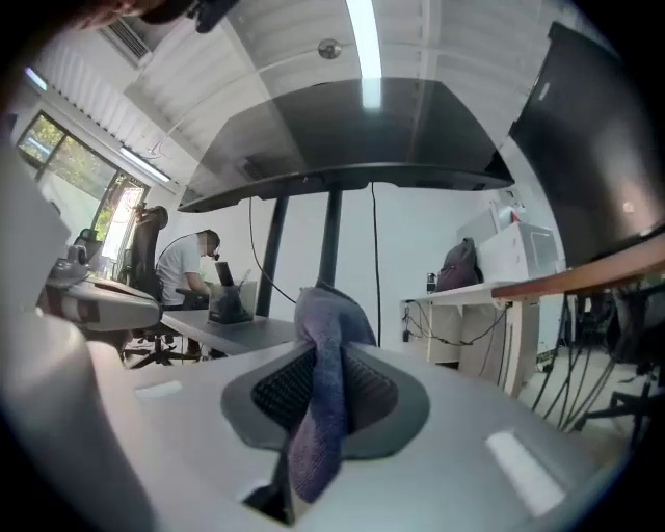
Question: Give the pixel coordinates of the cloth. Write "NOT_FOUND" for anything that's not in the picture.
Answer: (323, 396)

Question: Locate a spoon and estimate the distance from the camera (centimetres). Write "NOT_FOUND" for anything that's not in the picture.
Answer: NOT_FOUND

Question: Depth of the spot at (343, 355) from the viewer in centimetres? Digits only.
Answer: 9.4

